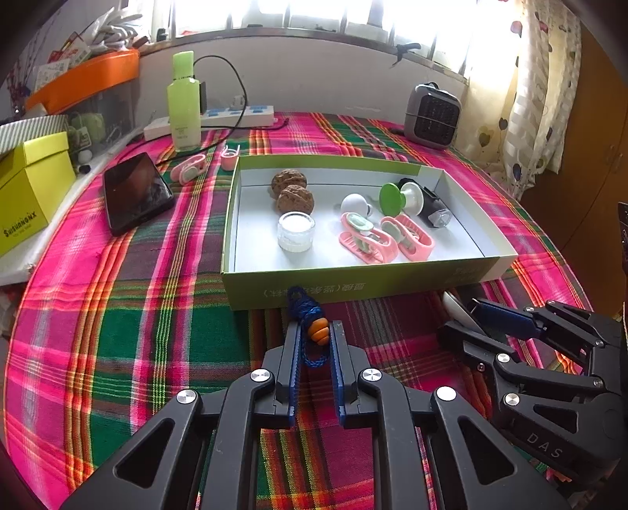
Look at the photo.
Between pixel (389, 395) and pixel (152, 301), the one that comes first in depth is pixel (389, 395).
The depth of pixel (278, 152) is 30.0 cm.
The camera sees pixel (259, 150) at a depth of 29.8 cm.
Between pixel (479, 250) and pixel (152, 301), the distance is 29.8 cm.
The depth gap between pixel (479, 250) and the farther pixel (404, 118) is 37.3 cm.
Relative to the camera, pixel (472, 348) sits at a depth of 10.6 cm.
